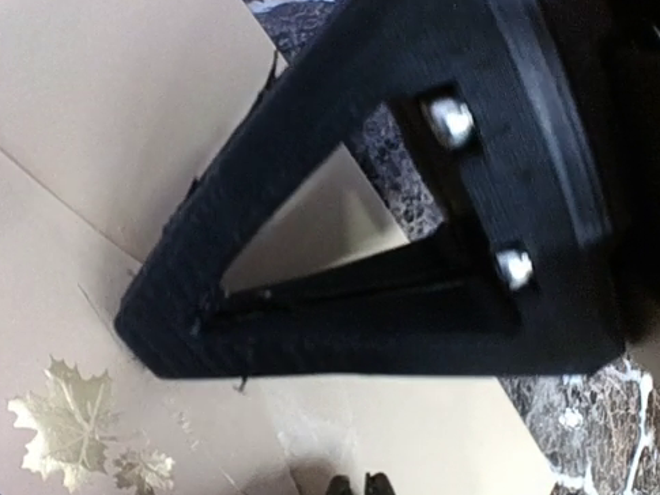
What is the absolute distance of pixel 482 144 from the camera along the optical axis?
48 mm

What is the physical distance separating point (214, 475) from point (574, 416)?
0.421 feet

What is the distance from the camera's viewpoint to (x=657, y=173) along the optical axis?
4.4cm

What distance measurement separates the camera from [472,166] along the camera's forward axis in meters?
0.050

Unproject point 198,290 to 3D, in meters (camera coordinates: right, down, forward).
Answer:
(-0.020, 0.006, 0.068)

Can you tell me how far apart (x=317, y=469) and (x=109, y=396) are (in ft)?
0.153

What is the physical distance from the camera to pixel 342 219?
114 mm

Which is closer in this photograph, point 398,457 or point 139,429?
point 139,429

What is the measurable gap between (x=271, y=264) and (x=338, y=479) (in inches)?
1.89

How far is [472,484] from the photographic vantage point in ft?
0.375

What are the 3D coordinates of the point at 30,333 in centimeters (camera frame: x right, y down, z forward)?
(-5.6, 1.6, 7.4)

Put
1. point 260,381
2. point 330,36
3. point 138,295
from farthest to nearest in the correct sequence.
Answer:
1. point 260,381
2. point 138,295
3. point 330,36

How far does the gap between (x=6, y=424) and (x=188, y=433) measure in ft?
0.118

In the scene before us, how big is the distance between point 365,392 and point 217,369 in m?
0.042

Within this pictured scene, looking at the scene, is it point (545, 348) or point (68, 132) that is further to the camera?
point (68, 132)

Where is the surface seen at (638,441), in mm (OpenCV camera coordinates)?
(140, 89, 168)

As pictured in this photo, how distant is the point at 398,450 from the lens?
4.13 inches

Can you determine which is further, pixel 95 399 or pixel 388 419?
pixel 388 419

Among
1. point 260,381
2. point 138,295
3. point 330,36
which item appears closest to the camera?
point 330,36

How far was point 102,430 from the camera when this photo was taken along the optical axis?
3.02 inches

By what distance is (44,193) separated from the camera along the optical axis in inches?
3.18

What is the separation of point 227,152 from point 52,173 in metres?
0.050

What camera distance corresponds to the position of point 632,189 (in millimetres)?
49
